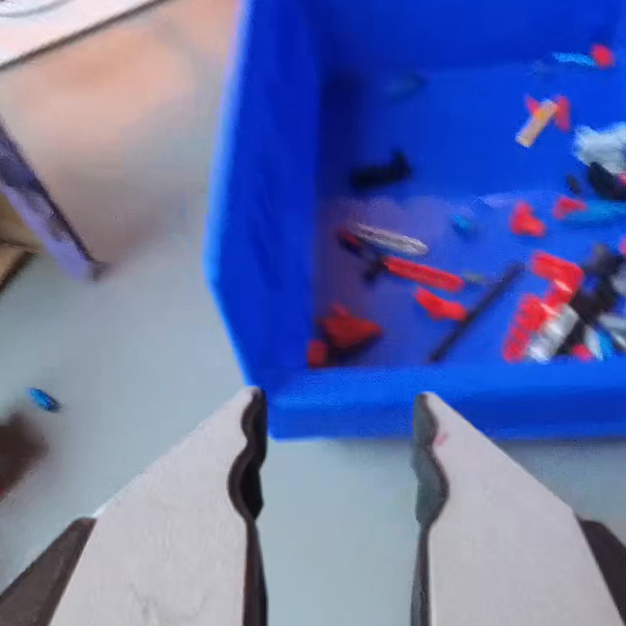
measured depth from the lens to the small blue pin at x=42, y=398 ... 28.3 cm
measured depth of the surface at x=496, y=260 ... 31.4 cm
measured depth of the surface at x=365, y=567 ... 21.7 cm
